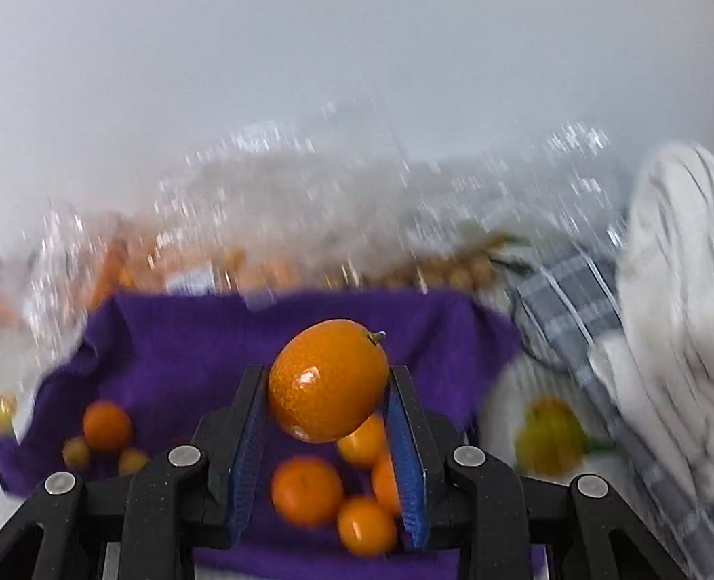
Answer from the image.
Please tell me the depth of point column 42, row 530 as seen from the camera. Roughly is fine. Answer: Somewhere near 49 mm.
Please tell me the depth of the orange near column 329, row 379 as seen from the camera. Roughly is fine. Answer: Somewhere near 104 mm.
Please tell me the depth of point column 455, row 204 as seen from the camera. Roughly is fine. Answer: Somewhere near 292 mm.
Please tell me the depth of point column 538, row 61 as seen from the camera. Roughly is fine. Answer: Somewhere near 314 mm.
